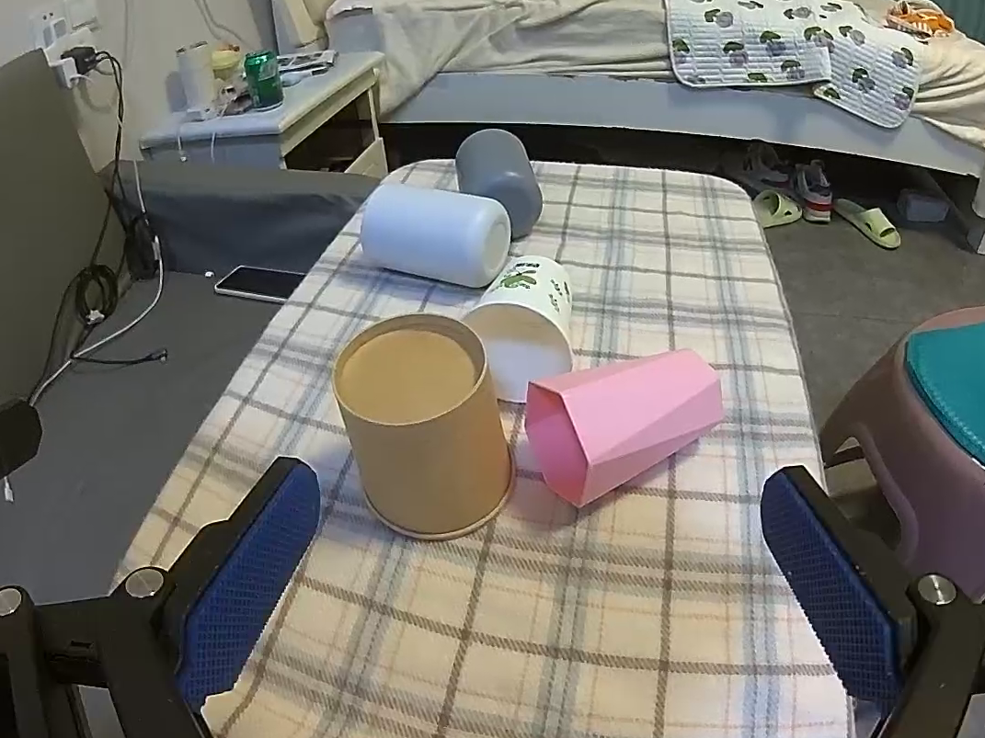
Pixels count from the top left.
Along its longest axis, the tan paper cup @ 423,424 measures 12 cm.
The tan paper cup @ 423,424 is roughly 7 cm across.
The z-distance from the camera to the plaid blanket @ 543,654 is 22 cm.
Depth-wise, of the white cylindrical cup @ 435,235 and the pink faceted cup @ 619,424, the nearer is the pink faceted cup.
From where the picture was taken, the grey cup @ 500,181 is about 46 cm away.
